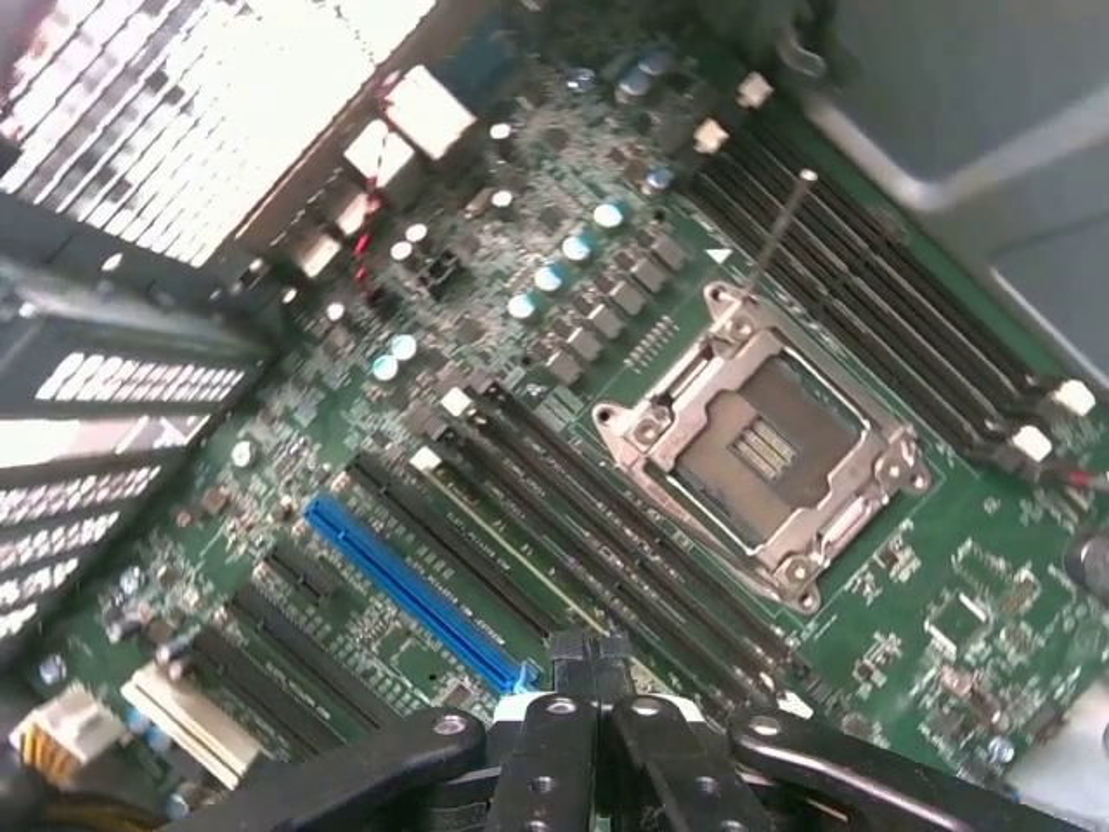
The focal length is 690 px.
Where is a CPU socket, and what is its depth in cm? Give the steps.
Pixel: (759, 446)
Endpoints: (674, 366), (856, 534)
Size in the image = √((856 - 674)² + (534 - 366)²) = 248 px
Physical size ≈ 8.4 cm
Depth = focal length · physical size / size in the image = 690 · 8.4 / 248 = 23.4 cm
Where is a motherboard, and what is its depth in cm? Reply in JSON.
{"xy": [610, 416], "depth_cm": 23.5}
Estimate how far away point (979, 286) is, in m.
0.230
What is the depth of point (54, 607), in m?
0.232
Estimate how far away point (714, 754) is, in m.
0.090
